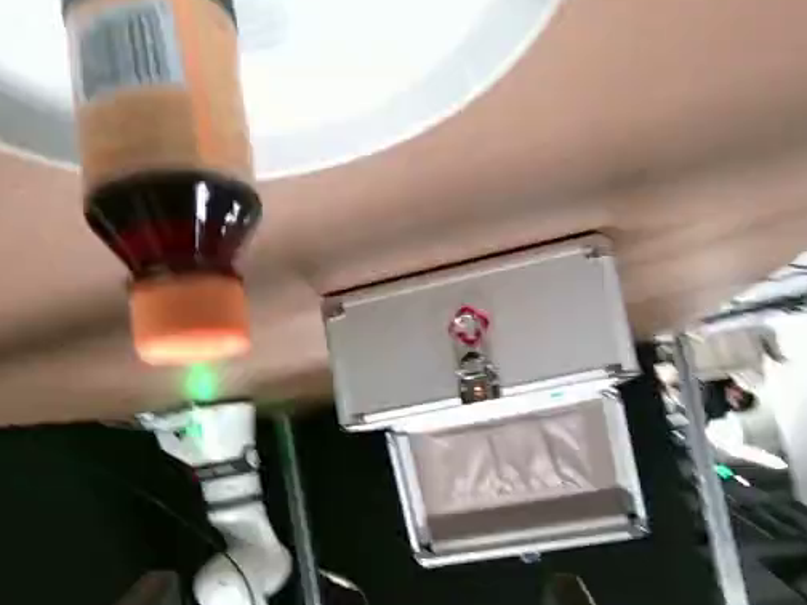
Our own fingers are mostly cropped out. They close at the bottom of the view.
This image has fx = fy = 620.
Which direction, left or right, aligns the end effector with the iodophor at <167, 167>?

Left

